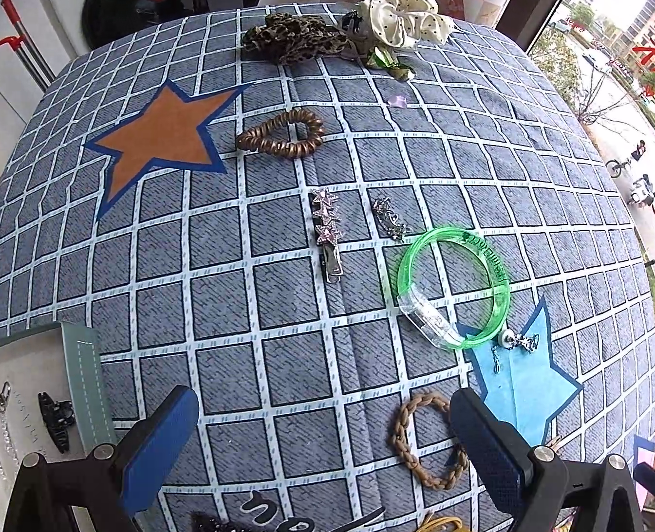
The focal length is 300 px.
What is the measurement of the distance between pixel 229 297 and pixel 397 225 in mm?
112

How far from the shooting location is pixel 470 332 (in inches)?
6.77

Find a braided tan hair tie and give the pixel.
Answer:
[425,439]

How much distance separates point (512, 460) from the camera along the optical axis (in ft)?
0.182

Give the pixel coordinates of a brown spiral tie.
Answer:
(282, 134)

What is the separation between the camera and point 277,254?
17.6 centimetres

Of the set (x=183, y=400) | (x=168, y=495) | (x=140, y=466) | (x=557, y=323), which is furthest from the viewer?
(x=557, y=323)

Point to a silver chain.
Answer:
(2,427)

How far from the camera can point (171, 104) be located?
21.8 centimetres

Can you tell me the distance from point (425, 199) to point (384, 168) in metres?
0.036

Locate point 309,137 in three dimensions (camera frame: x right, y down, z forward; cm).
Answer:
(-1.2, -9.2, 19.9)

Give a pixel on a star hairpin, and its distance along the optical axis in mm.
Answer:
[329,229], 177 mm

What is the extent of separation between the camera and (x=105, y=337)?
0.151 meters

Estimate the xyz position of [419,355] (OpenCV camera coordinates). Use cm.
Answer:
(5.4, 5.1, 16.5)

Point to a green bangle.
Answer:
(456, 286)

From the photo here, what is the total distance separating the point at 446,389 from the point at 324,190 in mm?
147

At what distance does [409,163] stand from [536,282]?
0.131m

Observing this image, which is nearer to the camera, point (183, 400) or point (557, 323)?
point (183, 400)

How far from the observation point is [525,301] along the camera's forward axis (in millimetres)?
183

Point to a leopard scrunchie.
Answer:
[295,37]

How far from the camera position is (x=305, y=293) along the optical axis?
170 millimetres

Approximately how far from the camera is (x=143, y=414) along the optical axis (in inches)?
5.45

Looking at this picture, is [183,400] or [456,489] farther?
[456,489]
